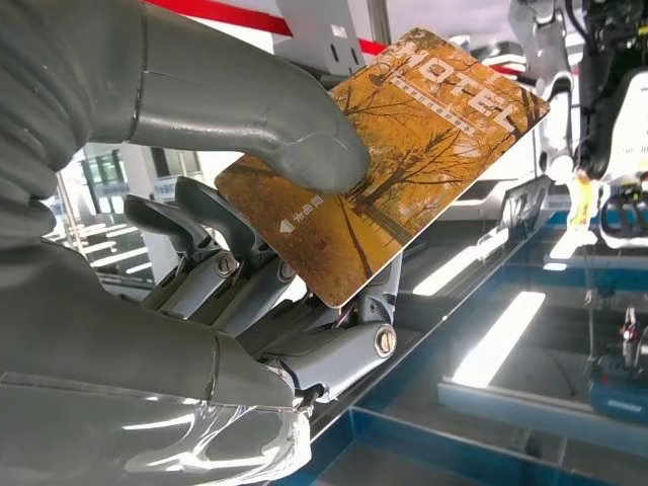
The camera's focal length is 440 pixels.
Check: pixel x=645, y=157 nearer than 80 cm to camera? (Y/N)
N

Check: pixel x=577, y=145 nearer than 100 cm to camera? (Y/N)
N

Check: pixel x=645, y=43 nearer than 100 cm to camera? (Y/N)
N

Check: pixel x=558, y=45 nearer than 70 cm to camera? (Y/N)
N

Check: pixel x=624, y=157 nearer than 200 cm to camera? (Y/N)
Y

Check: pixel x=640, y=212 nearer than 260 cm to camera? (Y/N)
Y

